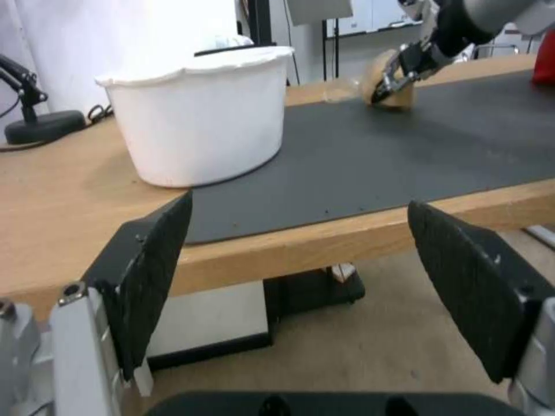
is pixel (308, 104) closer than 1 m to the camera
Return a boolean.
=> true
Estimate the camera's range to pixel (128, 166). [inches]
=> 15.5
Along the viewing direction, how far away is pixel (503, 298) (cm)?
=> 7.6
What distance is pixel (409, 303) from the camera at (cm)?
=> 125.7
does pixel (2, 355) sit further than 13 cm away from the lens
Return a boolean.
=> false
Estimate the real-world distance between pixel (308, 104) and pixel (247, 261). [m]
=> 0.408
